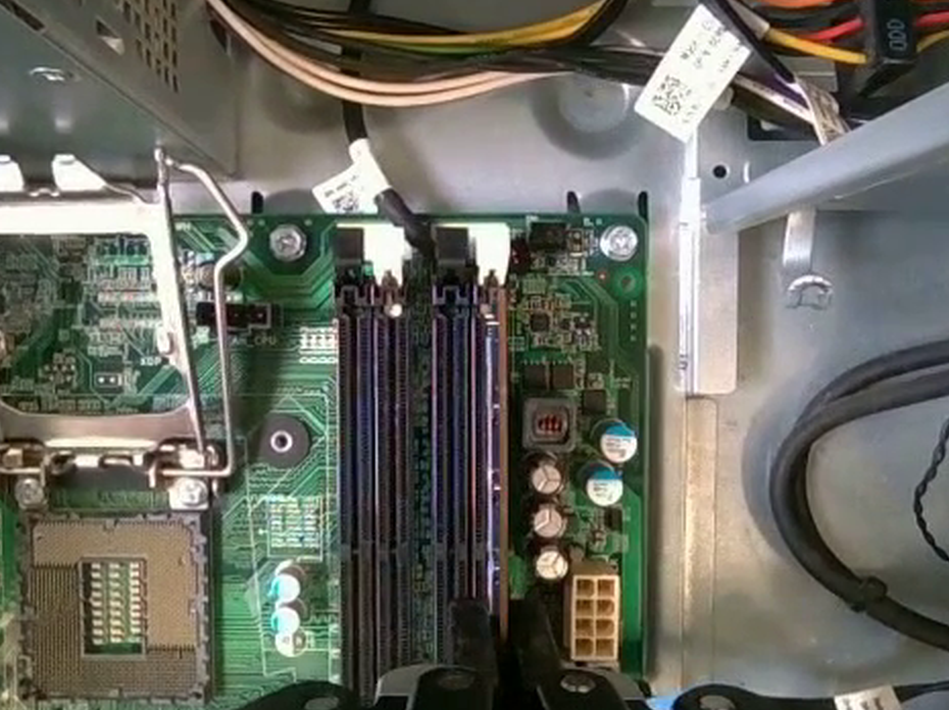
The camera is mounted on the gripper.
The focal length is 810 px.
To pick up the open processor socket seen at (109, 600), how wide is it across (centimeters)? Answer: The open processor socket seen at (109, 600): about 4.0 cm.
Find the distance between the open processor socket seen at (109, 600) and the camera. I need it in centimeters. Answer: 17.9 cm.
